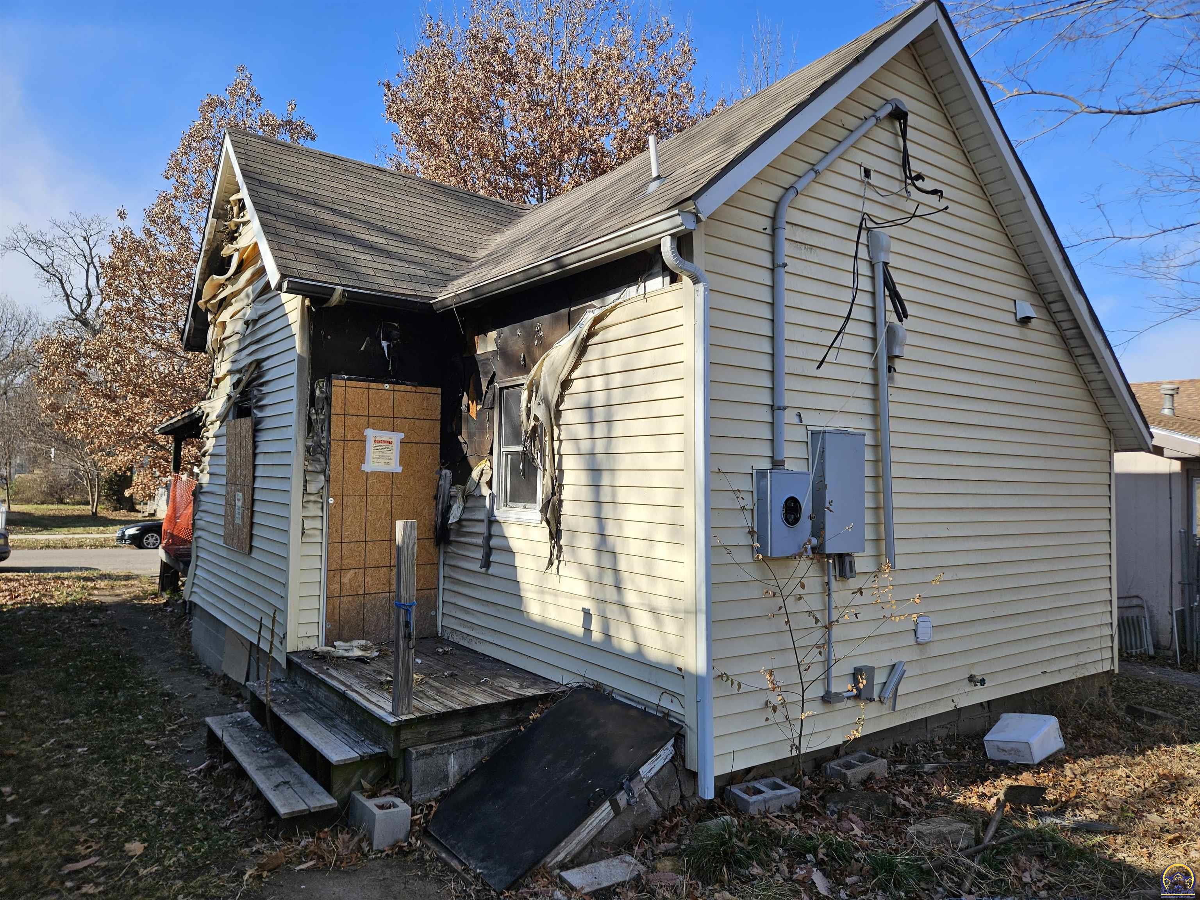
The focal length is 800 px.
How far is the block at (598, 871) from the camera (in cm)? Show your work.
Edges: (568, 884), (640, 863)
Physical size ≈ 36.8 cm
Size in pixels = √((640 − 568)² + (884 − 863)²) = 75 px
Depth = focal length × physical size ÷ size in pixels = 800 × 36.8 ÷ 75 = 392.5 cm
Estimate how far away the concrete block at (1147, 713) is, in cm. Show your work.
Edges: (1125, 707), (1175, 723)
Physical size ≈ 42.9 cm
Size in pixels = √((1175 − 1125)² + (723 − 707)²) = 52 px
Depth = focal length × physical size ÷ size in pixels = 800 × 42.9 ÷ 52 = 660.0 cm
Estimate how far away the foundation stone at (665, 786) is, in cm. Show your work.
Edges: (657, 772), (678, 803)
Physical size ≈ 20.9 cm
Size in pixels = √((678 − 657)² + (803 − 772)²) = 37 px
Depth = focal length × physical size ÷ size in pixels = 800 × 20.9 ÷ 37 = 451.9 cm
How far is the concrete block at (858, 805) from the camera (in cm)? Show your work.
Edges: (825, 801), (891, 806)
Physical size ≈ 36.4 cm
Size in pixels = √((891 − 825)² + (806 − 801)²) = 66 px
Depth = focal length × physical size ÷ size in pixels = 800 × 36.4 ÷ 66 = 441.2 cm
